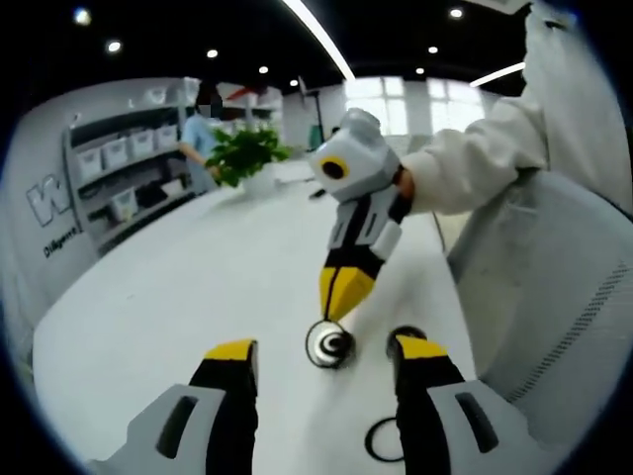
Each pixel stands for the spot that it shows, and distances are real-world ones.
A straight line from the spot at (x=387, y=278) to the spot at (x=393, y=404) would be 18.4 centimeters long.
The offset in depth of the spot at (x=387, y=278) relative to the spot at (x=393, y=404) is 15.7 centimeters.
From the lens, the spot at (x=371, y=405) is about 14.1 centimeters away.
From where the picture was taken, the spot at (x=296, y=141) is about 480.9 centimeters away.
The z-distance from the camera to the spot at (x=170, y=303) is 28.9 centimeters.
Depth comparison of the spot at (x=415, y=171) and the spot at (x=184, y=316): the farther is the spot at (x=184, y=316).
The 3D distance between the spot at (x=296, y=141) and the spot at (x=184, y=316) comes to 528.1 centimeters.
